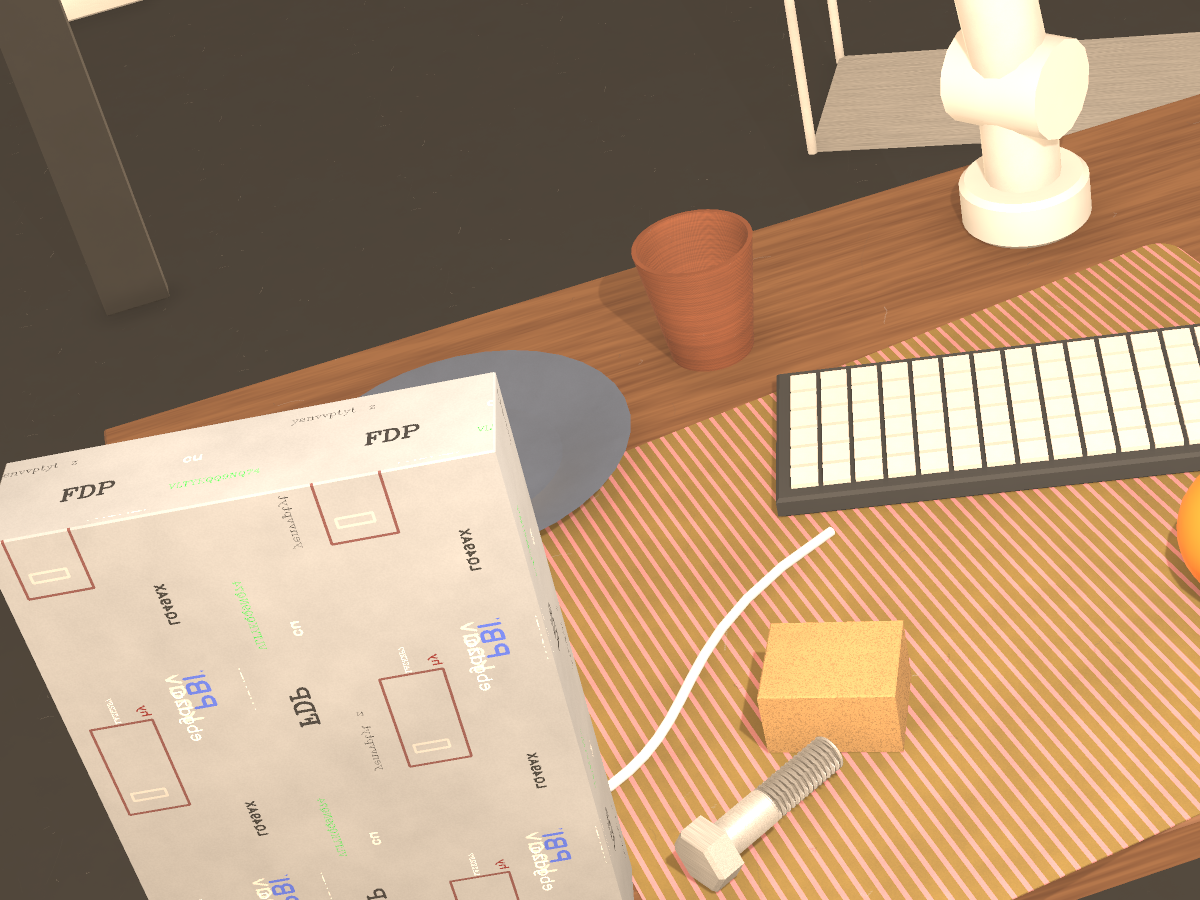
- need distance the keyboard at (989, 421) to the point at (631, 48)
(in metres) Leave out the unit.
= 2.06
- i need the depth for the box at (835, 686)
(in metres) Leave out the unit.
= 1.08
- Which has the larger distance to the camera, the cup at (702, 299) or the point at (631, 48)?
= point at (631, 48)
- how much further back is the point at (875, 456) compared to the bolt at (753, 815)
(in metres) Leave out the unit.
= 0.22
- The point at (931, 255) — depth (metres)? Leave out the unit.
= 1.45
